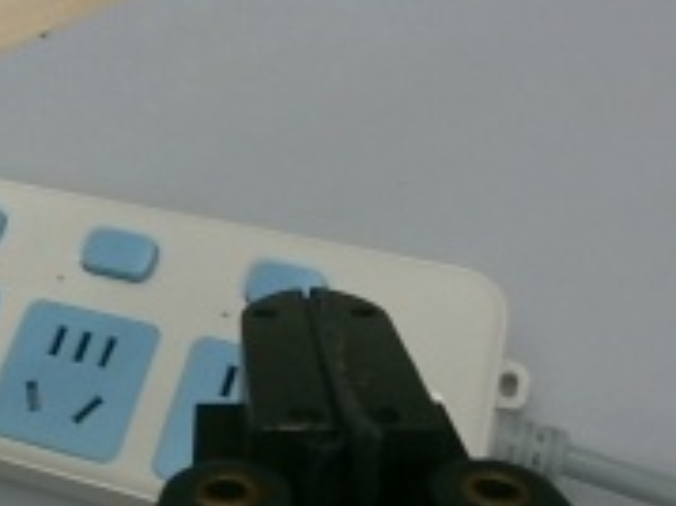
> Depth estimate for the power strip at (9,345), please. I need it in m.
0.183 m
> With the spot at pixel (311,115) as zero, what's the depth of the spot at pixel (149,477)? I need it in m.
-0.088 m
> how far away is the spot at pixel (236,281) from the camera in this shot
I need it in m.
0.191 m
